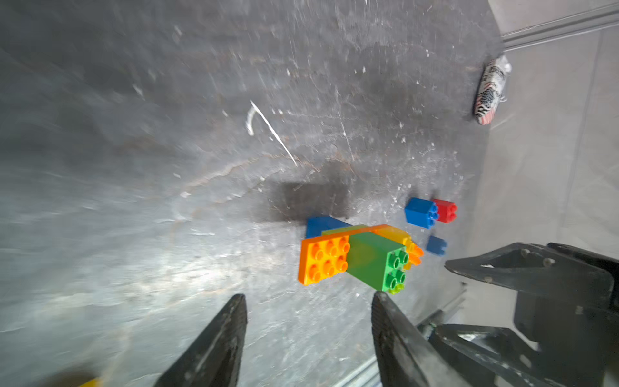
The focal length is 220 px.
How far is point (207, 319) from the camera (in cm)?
18.3
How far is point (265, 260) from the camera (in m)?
0.211
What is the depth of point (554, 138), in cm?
59.0
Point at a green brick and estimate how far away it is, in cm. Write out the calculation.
Position in the image: (377, 260)
Edges: (347, 257), (403, 266)
Apparent size = √((403 − 347)² + (266 − 257)²) = 57 px
Real size ≈ 4.5 cm
Distance from the camera = focal length × real size / apparent size = 220 × 4.5 / 57 = 17.4 cm
